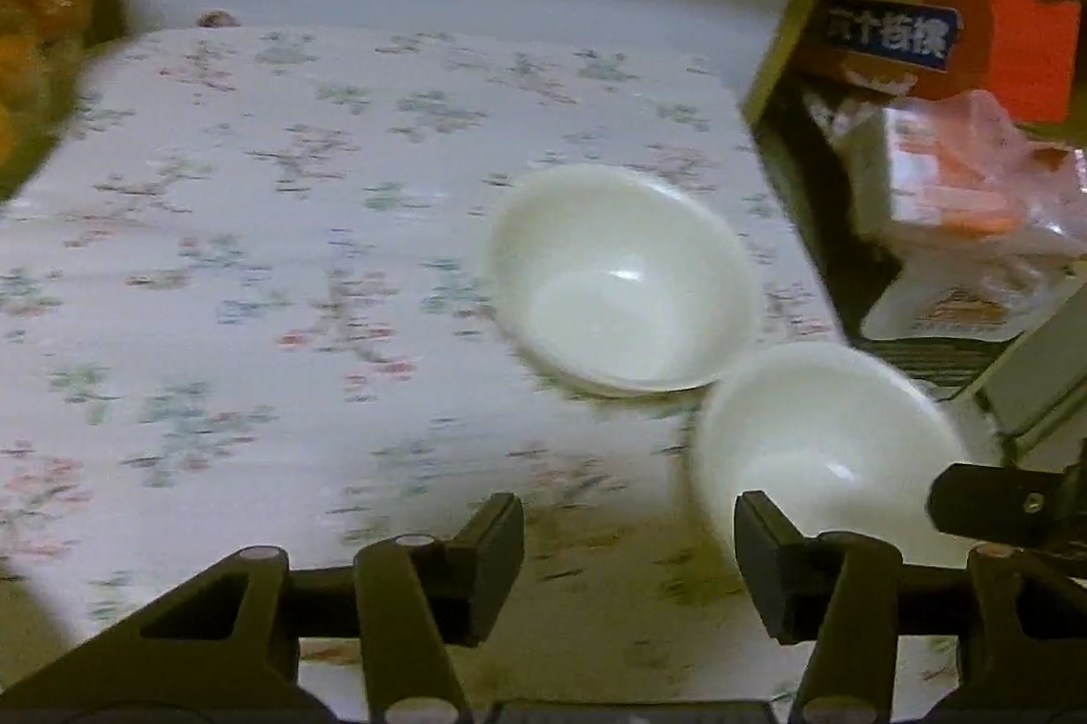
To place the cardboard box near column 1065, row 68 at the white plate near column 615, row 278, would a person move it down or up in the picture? down
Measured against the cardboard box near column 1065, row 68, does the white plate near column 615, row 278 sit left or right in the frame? left
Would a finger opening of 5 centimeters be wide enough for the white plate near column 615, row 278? nope
